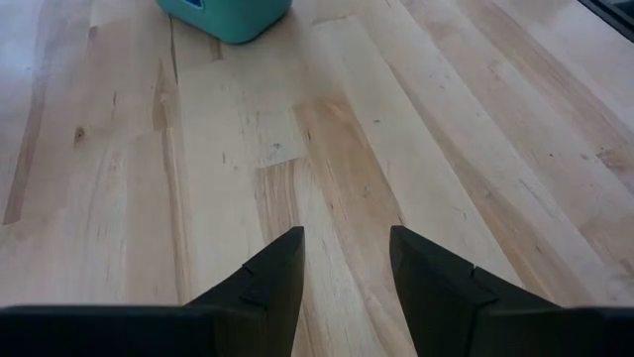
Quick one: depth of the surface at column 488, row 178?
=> The camera is 20.5 cm from the surface at column 488, row 178.
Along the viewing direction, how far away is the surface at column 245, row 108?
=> Its depth is about 25.4 cm.
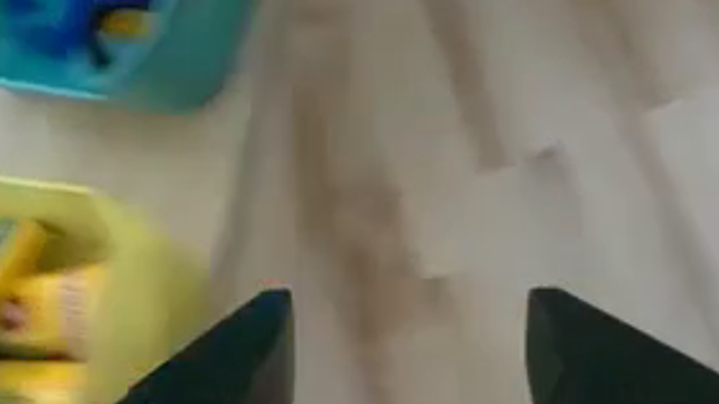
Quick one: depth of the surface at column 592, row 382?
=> The camera is 8.5 cm from the surface at column 592, row 382.
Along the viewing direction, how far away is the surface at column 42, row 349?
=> Its depth is about 26.8 cm.
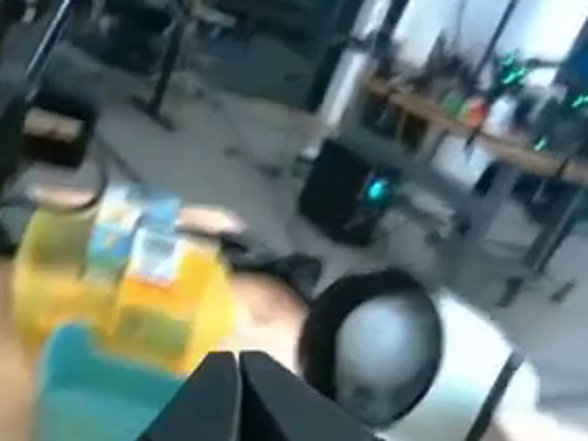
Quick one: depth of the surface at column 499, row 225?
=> The camera is 381.5 cm from the surface at column 499, row 225.
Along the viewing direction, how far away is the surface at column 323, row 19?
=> Its depth is about 511.8 cm.
